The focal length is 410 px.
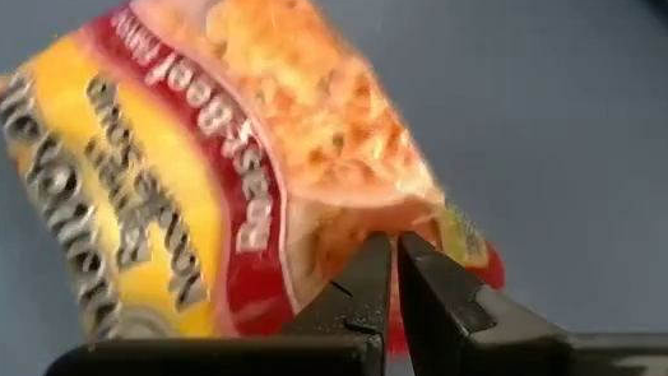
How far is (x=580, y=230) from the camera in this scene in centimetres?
13.3

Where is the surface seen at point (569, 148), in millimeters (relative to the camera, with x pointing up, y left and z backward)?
(14, -82, -138)

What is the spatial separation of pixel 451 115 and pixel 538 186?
0.038m

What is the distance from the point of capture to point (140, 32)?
0.395 feet

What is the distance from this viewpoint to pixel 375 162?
10.8 cm

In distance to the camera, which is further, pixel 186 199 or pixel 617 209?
pixel 617 209

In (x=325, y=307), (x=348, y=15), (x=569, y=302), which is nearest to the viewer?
(x=325, y=307)

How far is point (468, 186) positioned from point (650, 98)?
7.4cm

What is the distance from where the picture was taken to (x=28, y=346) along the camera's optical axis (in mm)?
142

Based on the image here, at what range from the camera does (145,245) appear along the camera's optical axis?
0.352 ft

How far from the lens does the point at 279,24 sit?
0.116 m

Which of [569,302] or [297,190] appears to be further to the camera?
[569,302]

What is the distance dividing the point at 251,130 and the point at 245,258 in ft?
0.108

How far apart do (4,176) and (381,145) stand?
5.44 inches

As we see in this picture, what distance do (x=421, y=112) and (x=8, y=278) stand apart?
152 mm

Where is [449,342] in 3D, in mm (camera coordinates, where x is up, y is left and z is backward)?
(-24, -18, -64)

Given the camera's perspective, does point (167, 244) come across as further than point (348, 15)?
No

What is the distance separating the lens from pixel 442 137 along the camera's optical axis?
143 millimetres

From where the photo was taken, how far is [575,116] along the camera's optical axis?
140mm

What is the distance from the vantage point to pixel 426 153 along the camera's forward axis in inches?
5.62

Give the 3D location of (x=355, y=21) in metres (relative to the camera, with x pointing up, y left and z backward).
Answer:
(0.063, -0.008, -0.156)

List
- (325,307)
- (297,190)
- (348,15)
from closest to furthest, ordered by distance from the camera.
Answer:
(325,307)
(297,190)
(348,15)

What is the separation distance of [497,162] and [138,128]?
112 millimetres
